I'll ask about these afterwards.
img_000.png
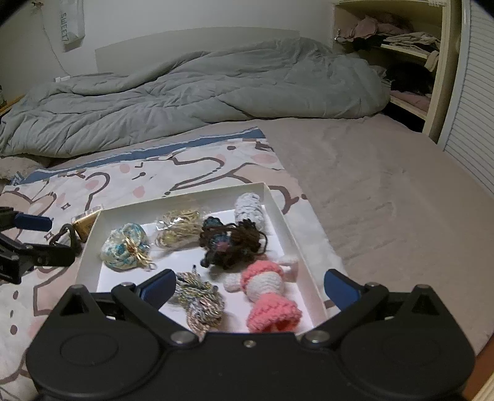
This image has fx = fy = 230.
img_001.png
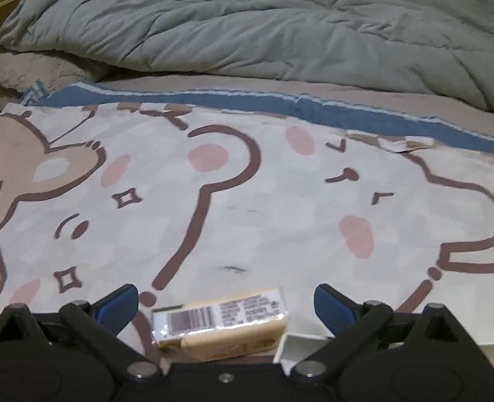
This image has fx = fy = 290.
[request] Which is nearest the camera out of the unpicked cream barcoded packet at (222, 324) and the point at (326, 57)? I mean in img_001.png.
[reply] unpicked cream barcoded packet at (222, 324)
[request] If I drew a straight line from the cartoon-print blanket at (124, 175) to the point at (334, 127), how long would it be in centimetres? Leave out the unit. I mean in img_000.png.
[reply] 69.6
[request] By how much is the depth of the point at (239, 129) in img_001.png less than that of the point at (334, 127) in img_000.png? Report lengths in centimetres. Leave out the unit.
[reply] 42.1
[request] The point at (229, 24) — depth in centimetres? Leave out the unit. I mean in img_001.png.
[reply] 46.4
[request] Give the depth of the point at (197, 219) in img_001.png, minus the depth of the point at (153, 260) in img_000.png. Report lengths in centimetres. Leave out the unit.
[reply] -8.9
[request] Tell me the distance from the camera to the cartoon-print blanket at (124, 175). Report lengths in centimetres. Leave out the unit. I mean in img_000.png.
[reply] 52.4
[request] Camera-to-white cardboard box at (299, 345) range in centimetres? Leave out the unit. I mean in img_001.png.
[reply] 13.6
